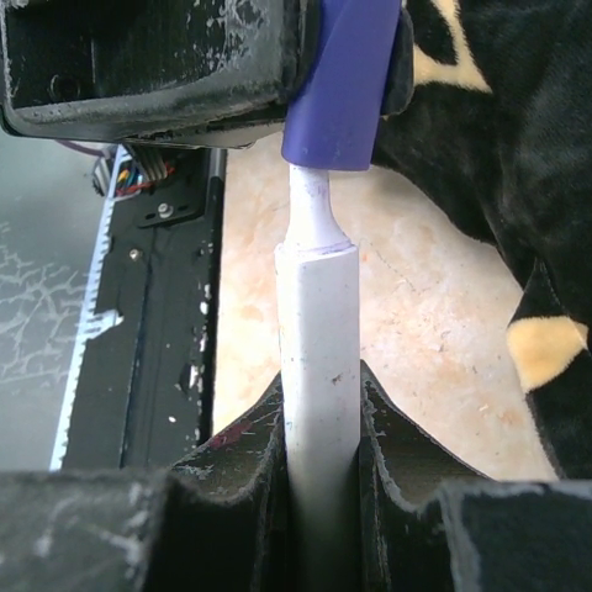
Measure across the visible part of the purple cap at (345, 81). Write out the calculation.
Real size ≈ 1.0 cm
Endpoints: (309, 75), (383, 89)
Apparent size = √((383 − 309)² + (89 − 75)²) = 75 px
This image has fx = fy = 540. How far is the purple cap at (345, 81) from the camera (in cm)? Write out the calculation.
Distance = focal length × real size ÷ apparent size = 540 × 1.0 ÷ 75 = 7.2 cm
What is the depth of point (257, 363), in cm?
40.5
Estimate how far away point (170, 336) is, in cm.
43.8
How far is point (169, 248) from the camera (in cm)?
48.6
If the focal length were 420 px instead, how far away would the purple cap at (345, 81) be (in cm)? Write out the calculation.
Distance = focal length × real size ÷ apparent size = 420 × 1.0 ÷ 75 = 5.6 cm
